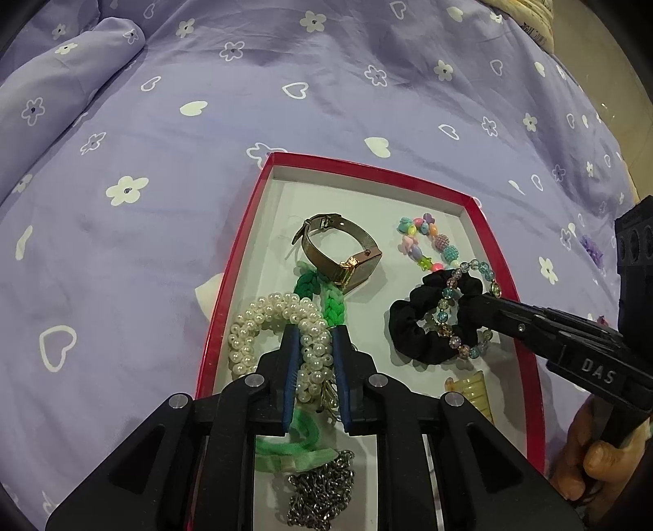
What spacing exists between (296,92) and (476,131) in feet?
1.037

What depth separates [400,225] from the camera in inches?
8.19

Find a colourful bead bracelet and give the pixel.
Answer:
(429, 241)

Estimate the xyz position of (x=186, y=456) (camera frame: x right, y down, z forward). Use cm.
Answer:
(-3.6, 5.2, 4.9)

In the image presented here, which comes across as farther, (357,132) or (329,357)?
(357,132)

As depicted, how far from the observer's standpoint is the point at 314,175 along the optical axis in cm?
22.0

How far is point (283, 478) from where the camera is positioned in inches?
3.71

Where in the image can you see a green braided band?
[326,300]

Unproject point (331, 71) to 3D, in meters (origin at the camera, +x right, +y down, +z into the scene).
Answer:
(0.025, -0.295, 0.292)

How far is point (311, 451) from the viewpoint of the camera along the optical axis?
0.095 m

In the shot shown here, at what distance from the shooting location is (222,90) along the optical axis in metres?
0.268

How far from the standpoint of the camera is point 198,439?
0.197 ft

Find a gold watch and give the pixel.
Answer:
(347,249)

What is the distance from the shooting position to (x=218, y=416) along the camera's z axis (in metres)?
0.060

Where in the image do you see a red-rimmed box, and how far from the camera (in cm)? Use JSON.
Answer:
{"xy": [241, 253], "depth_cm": 15.2}

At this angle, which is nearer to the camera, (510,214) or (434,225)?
(434,225)

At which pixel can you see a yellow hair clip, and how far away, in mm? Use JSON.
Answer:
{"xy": [473, 392], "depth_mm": 106}

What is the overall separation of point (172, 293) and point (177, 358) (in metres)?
0.043

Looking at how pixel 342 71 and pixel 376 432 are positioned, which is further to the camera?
pixel 342 71

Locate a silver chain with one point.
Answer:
(322,490)

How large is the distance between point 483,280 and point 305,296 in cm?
16.4

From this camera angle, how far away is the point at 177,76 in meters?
0.265

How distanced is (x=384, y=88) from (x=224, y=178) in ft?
0.986
